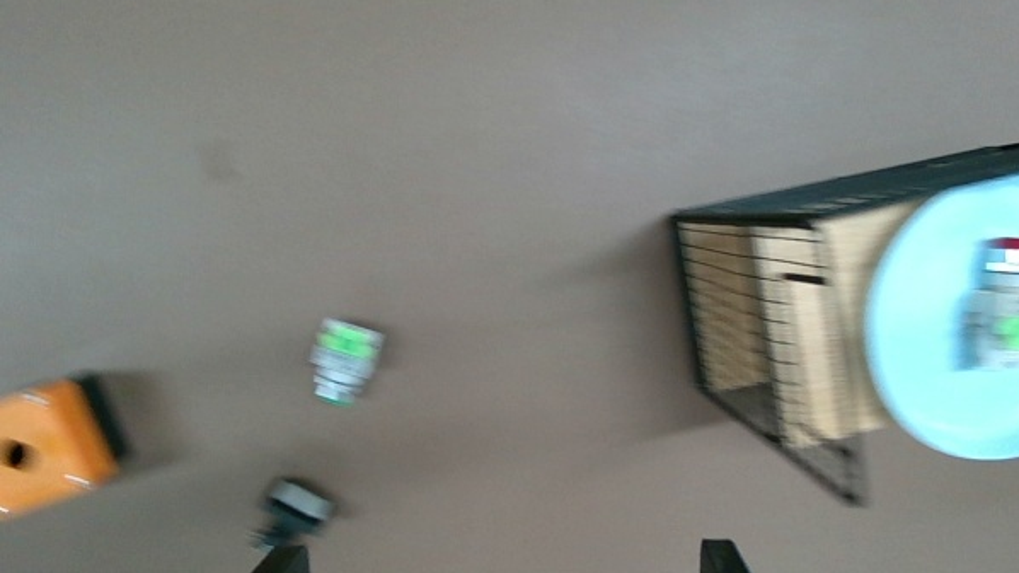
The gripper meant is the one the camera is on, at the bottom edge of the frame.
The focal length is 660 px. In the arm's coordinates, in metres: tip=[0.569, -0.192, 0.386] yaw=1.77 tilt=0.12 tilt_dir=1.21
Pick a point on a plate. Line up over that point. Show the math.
Plate: pixel (972, 411)
Going straight down, the gripper lands at: (488, 310)
Gap right in the image ~ 0.313 m
Gap up in the image ~ -0.053 m
Image right, in the arm's axes = (cos(yaw), sin(yaw)) = (cos(1.77), sin(1.77)) = (-0.198, 0.980)
Image up, in the arm's axes = (-sin(yaw), cos(yaw)) = (-0.980, -0.198)
Move = gap right * image right + gap up * image up = 0.313 * (-0.198, 0.980) + (-0.053) * (-0.980, -0.198) = (-0.010, 0.317) m
New position = tip + move = (0.569, -0.192) + (-0.010, 0.317) = (0.559, 0.125) m
Length of the move = sqrt((-0.010)**2 + 0.317**2) = 0.317 m
Lined up to begin with (within 0.02 m)? 0.317 >= 0.02, so no
